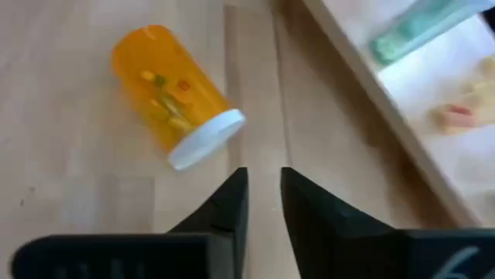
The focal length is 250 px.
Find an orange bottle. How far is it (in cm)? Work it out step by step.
Pixel: (172, 104)
Edges: (142, 118), (199, 67)
Apparent size = √((199 − 142)² + (118 − 67)²) = 76 px
Physical size ≈ 4.0 cm
Distance = focal length × physical size / apparent size = 250 × 4.0 / 76 = 13.2 cm
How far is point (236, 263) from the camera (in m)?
0.06
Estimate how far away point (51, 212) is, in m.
0.12
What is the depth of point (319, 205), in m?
0.07
